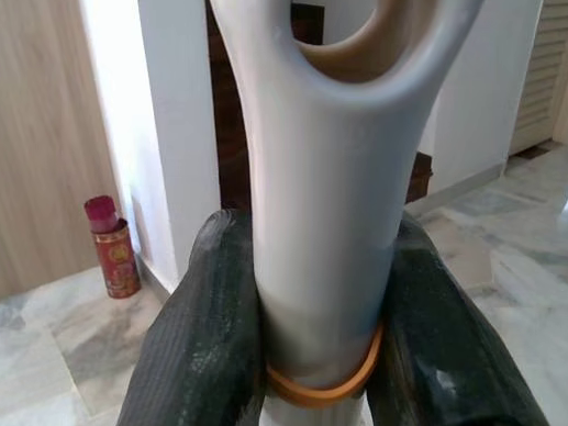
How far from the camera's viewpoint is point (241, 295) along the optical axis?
0.212 ft

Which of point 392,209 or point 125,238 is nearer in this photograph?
point 392,209

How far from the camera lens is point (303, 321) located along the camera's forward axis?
6.4 centimetres

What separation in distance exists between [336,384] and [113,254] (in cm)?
132.1

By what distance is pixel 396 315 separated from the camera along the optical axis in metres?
0.065

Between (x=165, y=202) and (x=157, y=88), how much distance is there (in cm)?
27.6

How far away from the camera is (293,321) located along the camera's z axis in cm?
6.4

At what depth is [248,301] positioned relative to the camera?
6.5 cm

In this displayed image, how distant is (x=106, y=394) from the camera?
42.08 inches

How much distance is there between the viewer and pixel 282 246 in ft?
0.193

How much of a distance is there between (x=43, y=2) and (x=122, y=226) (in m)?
0.624

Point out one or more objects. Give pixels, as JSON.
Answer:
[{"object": "broom handle", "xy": [329, 191]}]

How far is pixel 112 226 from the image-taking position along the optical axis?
126.2 centimetres

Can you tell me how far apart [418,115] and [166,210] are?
1.066 m

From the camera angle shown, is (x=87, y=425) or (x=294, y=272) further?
(x=87, y=425)

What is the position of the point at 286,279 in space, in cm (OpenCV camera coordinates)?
(0.0, 0.9, 6.1)

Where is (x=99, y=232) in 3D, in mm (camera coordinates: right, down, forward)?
(-524, 54, 1255)

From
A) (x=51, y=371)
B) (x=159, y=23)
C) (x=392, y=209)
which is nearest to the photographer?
(x=392, y=209)
